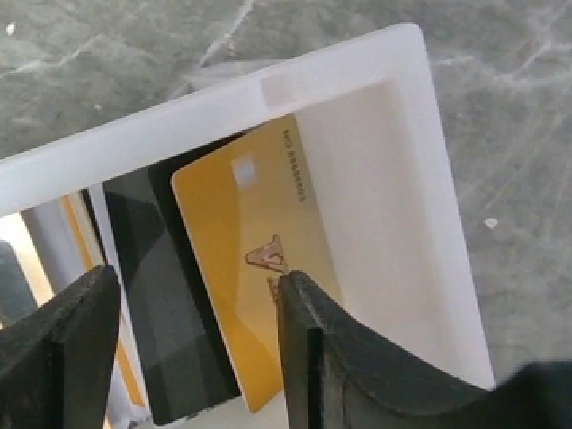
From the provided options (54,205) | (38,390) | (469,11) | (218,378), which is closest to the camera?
(38,390)

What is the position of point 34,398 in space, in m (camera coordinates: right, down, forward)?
(-0.035, 0.026, 0.084)

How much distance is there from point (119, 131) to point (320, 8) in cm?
11.2

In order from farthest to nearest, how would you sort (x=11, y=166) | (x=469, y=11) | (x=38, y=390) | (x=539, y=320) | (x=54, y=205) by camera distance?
(x=539, y=320), (x=469, y=11), (x=54, y=205), (x=11, y=166), (x=38, y=390)

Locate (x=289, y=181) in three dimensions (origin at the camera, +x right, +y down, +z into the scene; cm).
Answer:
(0.1, -1.1, 20.7)

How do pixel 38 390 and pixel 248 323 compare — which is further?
pixel 248 323

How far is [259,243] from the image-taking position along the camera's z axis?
20.4 cm

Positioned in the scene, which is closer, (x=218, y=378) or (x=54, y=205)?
(x=54, y=205)

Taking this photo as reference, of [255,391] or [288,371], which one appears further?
[255,391]

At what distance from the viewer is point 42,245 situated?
7.03 inches

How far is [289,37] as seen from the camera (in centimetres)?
20.9

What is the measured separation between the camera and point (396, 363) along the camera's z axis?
8.9cm

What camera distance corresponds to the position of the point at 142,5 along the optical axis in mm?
191

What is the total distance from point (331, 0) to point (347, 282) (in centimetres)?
9.5

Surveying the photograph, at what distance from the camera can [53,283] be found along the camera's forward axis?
18.1 centimetres

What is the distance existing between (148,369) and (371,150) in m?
0.096

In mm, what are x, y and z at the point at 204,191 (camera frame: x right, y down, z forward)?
(-25, -7, 189)

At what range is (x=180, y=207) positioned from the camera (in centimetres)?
18.6

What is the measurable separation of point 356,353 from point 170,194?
0.106 meters

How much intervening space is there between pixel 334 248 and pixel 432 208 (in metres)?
0.070

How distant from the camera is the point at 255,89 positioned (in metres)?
0.128

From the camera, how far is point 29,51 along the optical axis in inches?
7.20
